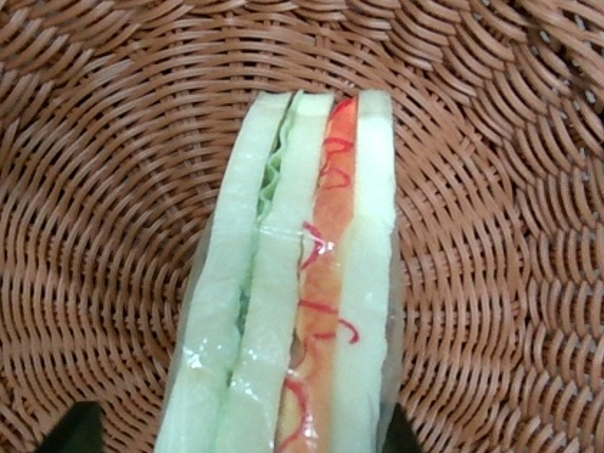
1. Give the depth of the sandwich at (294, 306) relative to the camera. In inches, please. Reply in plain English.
The scene depth at the sandwich at (294, 306) is 5.4 inches.
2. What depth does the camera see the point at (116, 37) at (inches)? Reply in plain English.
From the viewpoint of this photo, the point at (116, 37) is 7.9 inches away.
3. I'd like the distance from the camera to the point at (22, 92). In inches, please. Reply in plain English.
Looking through the camera, the point at (22, 92) is about 7.9 inches away.
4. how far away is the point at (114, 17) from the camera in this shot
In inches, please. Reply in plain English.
The camera sees the point at (114, 17) at a depth of 7.6 inches.
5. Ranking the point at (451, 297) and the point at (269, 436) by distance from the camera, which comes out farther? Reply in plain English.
In terms of distance to the camera, between the point at (451, 297) and the point at (269, 436) the larger belongs to the point at (451, 297).
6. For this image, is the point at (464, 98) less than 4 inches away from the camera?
No.
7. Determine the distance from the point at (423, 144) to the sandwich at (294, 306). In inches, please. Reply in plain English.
A string stretched from the point at (423, 144) to the sandwich at (294, 306) would measure 3.8 inches.
